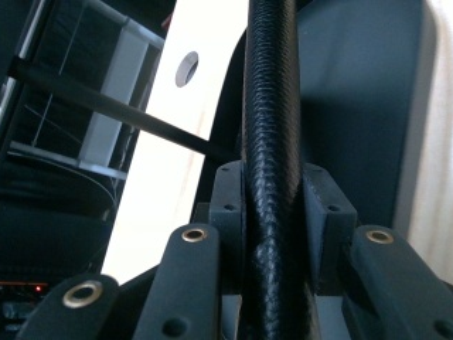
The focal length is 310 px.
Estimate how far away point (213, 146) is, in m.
0.237
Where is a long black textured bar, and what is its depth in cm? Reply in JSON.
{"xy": [275, 312], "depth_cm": 7.8}
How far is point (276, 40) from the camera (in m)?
0.134
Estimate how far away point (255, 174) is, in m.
0.096
